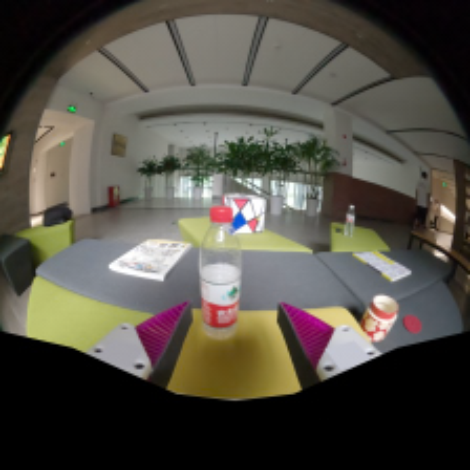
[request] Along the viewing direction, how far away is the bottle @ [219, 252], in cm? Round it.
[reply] 25 cm or so.
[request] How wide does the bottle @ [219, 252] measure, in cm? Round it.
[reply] 6 cm
